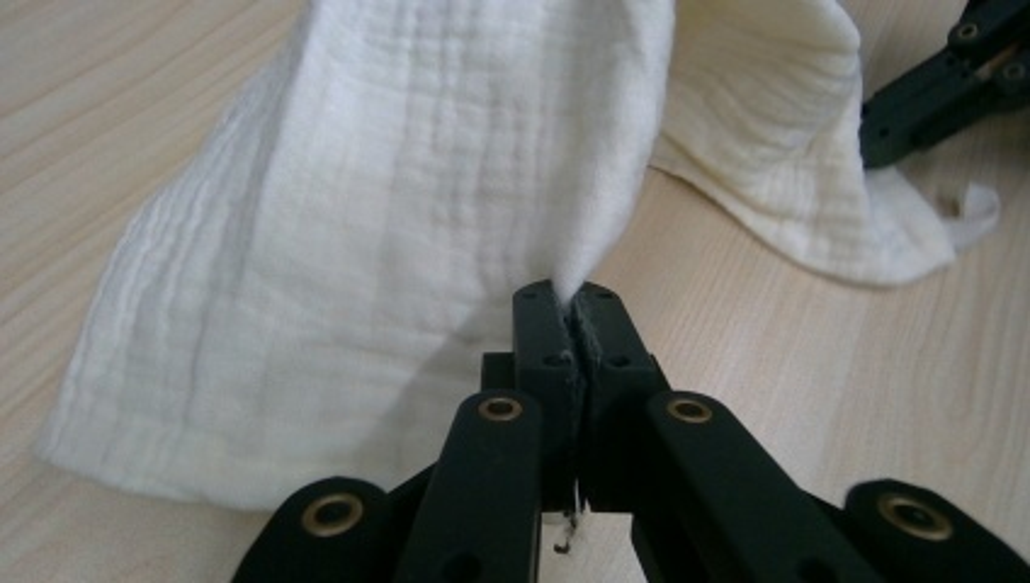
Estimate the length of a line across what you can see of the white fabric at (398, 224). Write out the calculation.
True size ≈ 23.5 cm
Opposite edges: (77, 350), (859, 44)
Size in the image = √((859 − 77)² + (350 − 44)²) = 840 px
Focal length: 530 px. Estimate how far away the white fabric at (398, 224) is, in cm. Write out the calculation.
Distance = focal length × true size ÷ size in the image = 530 × 23.5 ÷ 840 = 14.8 cm
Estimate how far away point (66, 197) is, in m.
0.152
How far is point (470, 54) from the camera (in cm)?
15.7
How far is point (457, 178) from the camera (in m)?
0.149
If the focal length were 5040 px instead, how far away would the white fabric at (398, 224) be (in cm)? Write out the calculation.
Distance = focal length × true size ÷ size in the image = 5040 × 23.5 ÷ 840 = 141.0 cm
